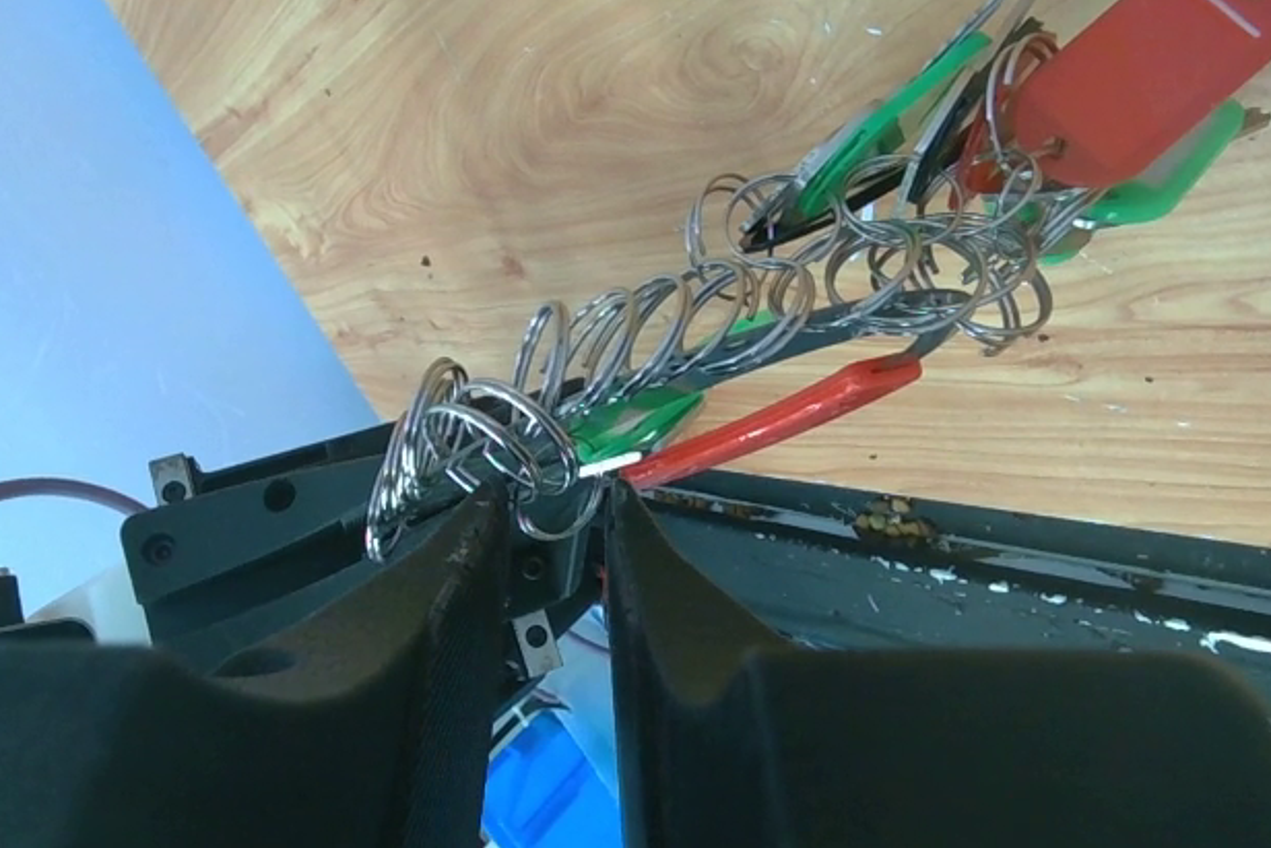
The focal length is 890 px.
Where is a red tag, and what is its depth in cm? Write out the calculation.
Location: (1199, 25)
Edge pixels: (1115, 4), (1207, 113)
Apparent size = √((1207 − 1115)² + (113 − 4)²) = 143 px
Physical size ≈ 2.3 cm
Distance from the camera = focal length × physical size ÷ apparent size = 890 × 2.3 ÷ 143 = 14.3 cm
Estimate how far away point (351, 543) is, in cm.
20.9
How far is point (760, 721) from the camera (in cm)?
3.4
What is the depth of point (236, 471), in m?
0.23
